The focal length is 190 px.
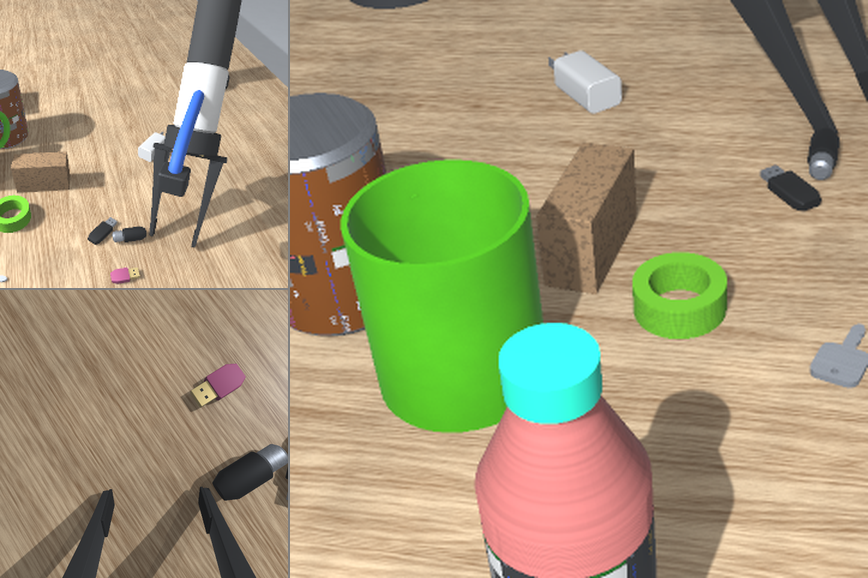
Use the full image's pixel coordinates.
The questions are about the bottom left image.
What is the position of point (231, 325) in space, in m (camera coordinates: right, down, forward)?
(0.058, -0.072, 0.124)

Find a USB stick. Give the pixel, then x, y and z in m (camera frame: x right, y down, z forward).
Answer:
[218,384], at (0.045, -0.030, 0.114)

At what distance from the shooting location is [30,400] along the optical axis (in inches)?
5.09

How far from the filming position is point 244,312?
0.408 ft

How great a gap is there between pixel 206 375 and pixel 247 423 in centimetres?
4.1

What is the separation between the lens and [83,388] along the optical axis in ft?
0.418

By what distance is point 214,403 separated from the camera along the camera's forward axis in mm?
120

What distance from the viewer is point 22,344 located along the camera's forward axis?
134 millimetres

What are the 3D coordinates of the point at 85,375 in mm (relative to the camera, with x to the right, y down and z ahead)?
(-38, -38, 128)

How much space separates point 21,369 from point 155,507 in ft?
0.408

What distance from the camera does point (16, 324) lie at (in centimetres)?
13.5

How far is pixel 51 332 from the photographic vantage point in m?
0.133

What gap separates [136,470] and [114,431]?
2.8 cm

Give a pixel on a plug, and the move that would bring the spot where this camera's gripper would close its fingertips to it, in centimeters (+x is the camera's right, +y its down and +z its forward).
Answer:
(250,472), offset (4.8, -1.6, -1.6)

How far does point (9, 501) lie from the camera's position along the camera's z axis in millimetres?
124

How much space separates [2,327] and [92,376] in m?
0.071
